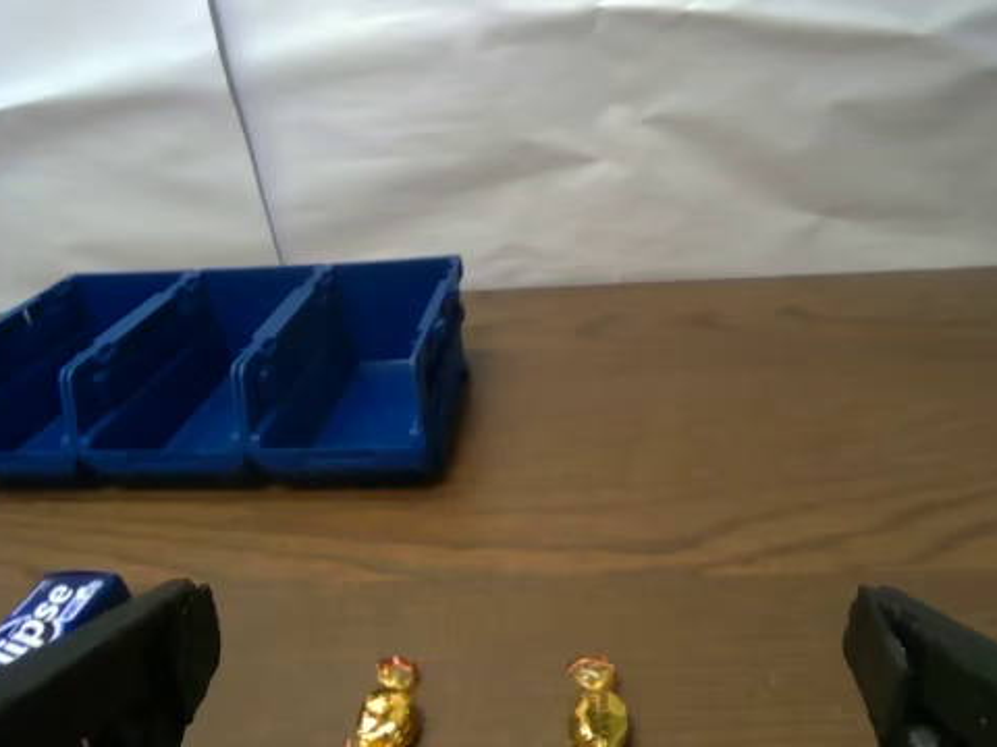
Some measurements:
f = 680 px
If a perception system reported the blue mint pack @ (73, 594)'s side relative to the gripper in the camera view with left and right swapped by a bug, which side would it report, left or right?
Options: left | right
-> right
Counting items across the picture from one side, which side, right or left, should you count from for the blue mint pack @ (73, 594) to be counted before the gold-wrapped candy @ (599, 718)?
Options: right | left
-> left
